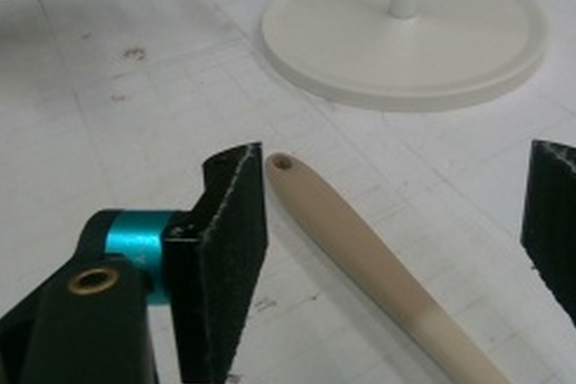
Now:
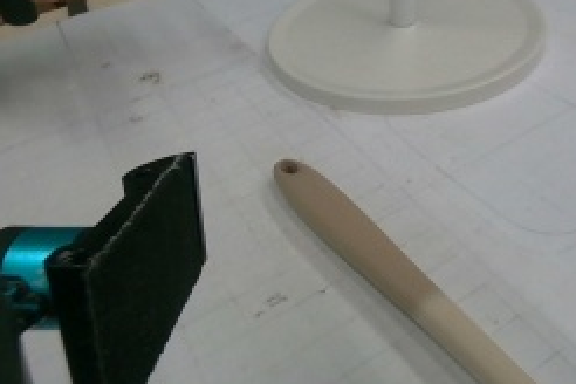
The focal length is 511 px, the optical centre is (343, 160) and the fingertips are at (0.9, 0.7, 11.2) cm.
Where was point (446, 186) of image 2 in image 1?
[443, 191]
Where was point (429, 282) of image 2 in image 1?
[425, 293]
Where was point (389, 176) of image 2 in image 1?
[385, 177]
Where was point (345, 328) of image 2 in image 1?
[336, 339]
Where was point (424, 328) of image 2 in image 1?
[419, 343]
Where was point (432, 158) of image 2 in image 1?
[429, 160]
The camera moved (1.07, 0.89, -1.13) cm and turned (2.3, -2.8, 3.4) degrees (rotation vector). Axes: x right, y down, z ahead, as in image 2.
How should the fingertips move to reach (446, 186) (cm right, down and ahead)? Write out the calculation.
Same point in image 1: (443, 191)
Lens distortion: small
Corrected for the turn = (443, 191) rotated by (-2.3, 2.8, -3.4) degrees = (472, 205)
Parallax in x = 472 - 446 = 26 px
Pixels from centre = 472 - 343 = 129 px
Depth = (focal length × move right - pixels from centre × move ahead) / parallax = (511 × 1.07 - 129 × (-1.13)) / 26 = (546.77 - (-145.77)) / 26 = 692.54 / 26 = 26.6 cm
Right of the camera = (x - centre x) × depth / focal length = (446 - 343) × 26.6 / 511 = 5.4 cm
Down from the camera = (y - centre y) × depth / focal length = (186 - 160) × 26.6 / 511 = 1.4 cm
Offset = (right, down, depth) - fingertips = (5.4, 1.4, 26.6) - (0.9, 0.7, 11.2) = (4.5, 0.7, 15.4) cm
Between the fingers? no
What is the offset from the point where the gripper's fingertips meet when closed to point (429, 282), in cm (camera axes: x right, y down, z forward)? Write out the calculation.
Same point in image 1: (425, 293)
Lens distortion: small
Corrected for the turn = (425, 293) rotated by (-2.3, 2.8, -3.4) degrees = (460, 311)
Parallax in x = 460 - 429 = 31 px
Pixels from centre = 460 - 343 = 117 px
Depth = (focal length × move right - pixels from centre × move ahead) / parallax = (511 × 1.07 - 117 × (-1.13)) / 31 = (546.77 - (-132.21)) / 31 = 678.98 / 31 = 21.9 cm
Right of the camera = (x - centre x) × depth / focal length = (429 - 343) × 21.9 / 511 = 3.7 cm
Down from the camera = (y - centre y) × depth / focal length = (282 - 160) × 21.9 / 511 = 5.2 cm
Offset = (right, down, depth) - fingertips = (3.7, 5.2, 21.9) - (0.9, 0.7, 11.2) = (2.8, 4.5, 10.7) cm
Between the fingers? no
